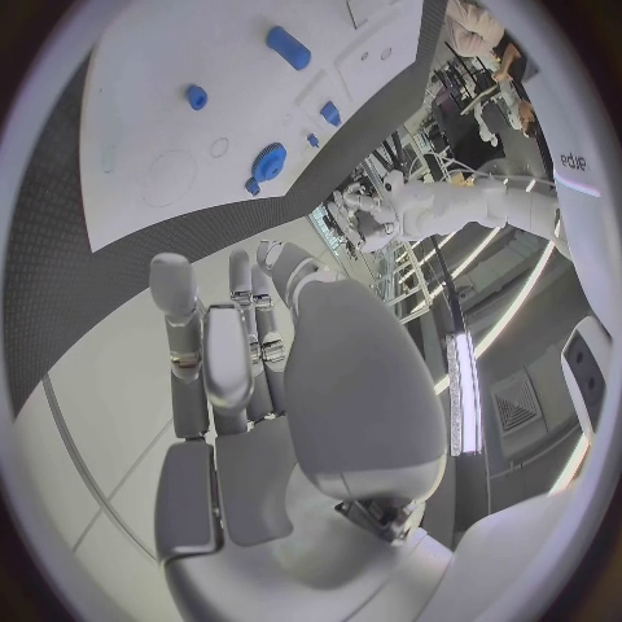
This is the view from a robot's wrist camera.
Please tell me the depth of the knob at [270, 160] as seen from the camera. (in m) Roughly 0.228 m
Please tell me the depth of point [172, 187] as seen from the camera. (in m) Roughly 0.147 m
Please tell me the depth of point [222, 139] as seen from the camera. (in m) Roughly 0.147 m
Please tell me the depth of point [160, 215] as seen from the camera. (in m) Roughly 0.161 m
